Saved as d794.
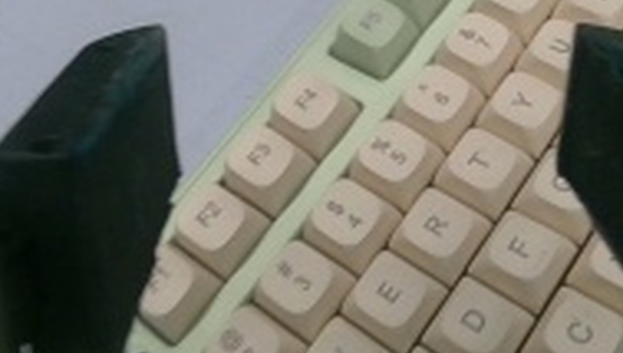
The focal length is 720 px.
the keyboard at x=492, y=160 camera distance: 16.6 centimeters.
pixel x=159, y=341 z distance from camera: 17.2 centimeters.
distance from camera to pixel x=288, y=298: 16.1 centimeters.
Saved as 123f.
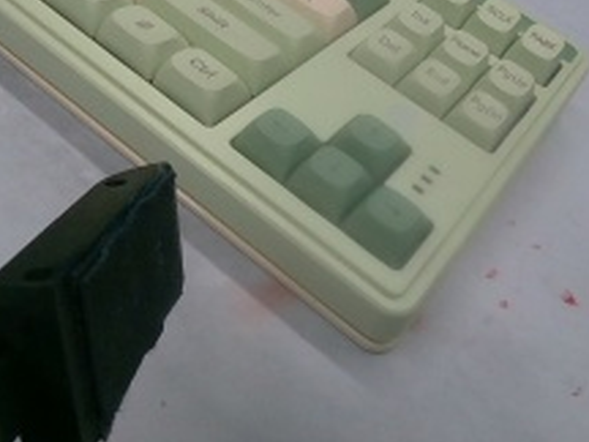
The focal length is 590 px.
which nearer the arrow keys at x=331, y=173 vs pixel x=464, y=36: The arrow keys at x=331, y=173.
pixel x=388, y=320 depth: 14.9 centimeters.
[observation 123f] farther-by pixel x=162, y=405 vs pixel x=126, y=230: 6.2 centimeters.
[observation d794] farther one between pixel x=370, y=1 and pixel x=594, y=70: Pixel x=370, y=1.
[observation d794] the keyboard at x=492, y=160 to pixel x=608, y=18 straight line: 5.0 centimeters.
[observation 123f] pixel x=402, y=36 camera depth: 19.4 centimeters.
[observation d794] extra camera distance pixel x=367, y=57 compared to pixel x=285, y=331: 2.7 centimeters.
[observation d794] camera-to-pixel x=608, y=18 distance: 17.6 centimeters.
